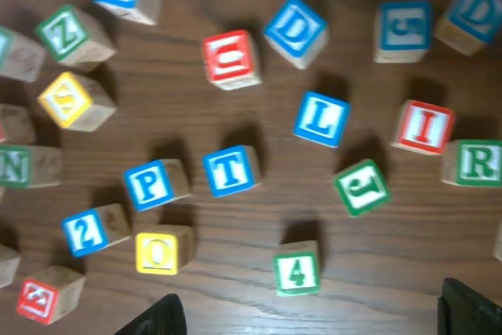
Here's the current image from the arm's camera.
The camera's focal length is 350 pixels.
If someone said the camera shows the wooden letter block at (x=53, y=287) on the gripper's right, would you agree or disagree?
Disagree.
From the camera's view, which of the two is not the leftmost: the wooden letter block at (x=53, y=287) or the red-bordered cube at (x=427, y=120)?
The red-bordered cube.
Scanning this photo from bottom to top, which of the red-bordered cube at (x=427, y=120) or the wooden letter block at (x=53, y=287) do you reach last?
The red-bordered cube.
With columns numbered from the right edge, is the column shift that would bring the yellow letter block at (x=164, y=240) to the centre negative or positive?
Negative.
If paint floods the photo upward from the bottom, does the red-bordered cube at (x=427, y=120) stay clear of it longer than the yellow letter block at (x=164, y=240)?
Yes.
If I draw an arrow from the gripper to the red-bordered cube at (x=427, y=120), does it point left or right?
Right.
